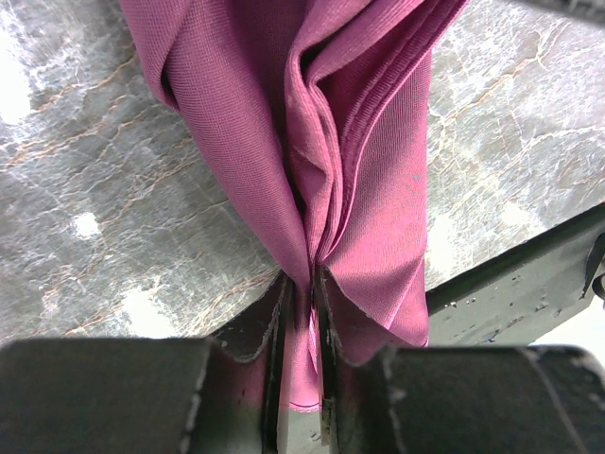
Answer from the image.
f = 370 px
Tell me the distance from the viewpoint to the cloth at <364, 143>. I need it in inches.
about 4.5 inches

From where this photo was taken, how far away is point <75, 366>? I need it in inches.
about 1.3 inches

is point <380, 292> behind point <267, 339> depth-wise
Reply YES or NO.
YES

How far is point <342, 308> from me, looking through this camera? I need it in inches.
about 4.0 inches

